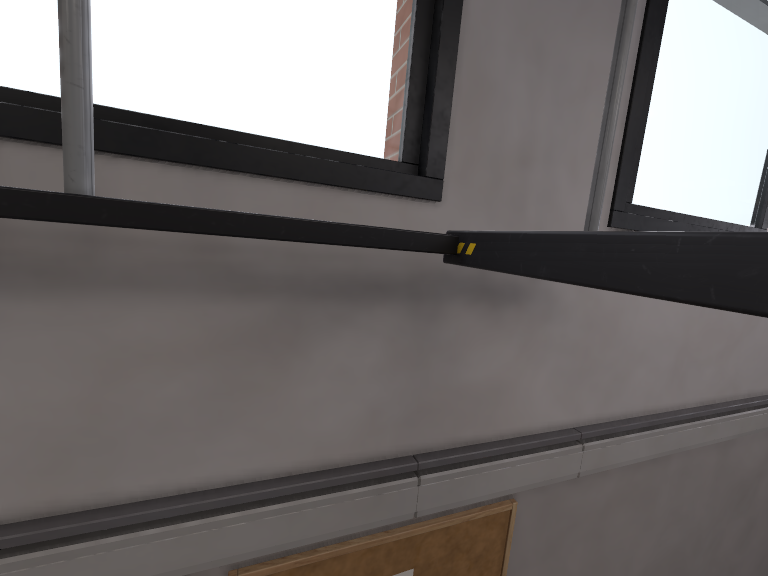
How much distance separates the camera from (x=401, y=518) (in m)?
0.949

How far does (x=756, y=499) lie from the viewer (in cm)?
193.2

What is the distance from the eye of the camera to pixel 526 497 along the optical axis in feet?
3.970

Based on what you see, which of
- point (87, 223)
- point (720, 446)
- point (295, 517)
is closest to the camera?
point (87, 223)

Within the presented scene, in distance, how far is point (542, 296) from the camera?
3.568 ft

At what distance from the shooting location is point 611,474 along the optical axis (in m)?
1.378

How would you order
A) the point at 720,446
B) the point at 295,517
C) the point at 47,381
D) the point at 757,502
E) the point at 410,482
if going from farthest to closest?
the point at 757,502 > the point at 720,446 > the point at 410,482 > the point at 295,517 > the point at 47,381

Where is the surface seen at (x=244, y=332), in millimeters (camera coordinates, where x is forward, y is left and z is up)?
(771, 314, -100)

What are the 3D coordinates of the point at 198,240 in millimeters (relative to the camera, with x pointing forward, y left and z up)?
(708, 384, 98)

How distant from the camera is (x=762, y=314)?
0.280 meters

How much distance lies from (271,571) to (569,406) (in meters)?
1.051

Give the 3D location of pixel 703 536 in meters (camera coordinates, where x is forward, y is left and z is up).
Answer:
(1.762, -1.647, -1.281)

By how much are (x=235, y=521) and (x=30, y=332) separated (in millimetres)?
566

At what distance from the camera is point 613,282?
15.47 inches

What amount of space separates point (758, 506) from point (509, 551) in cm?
190.6

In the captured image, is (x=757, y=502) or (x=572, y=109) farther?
(x=757, y=502)

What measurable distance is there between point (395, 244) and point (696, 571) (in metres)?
2.538

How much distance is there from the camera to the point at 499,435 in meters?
1.114

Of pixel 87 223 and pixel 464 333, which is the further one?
pixel 464 333

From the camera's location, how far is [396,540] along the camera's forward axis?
3.295 feet

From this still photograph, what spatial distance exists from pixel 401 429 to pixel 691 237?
82.1cm

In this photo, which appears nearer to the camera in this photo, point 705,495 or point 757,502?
point 705,495

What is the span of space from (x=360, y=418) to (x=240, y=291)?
0.455m
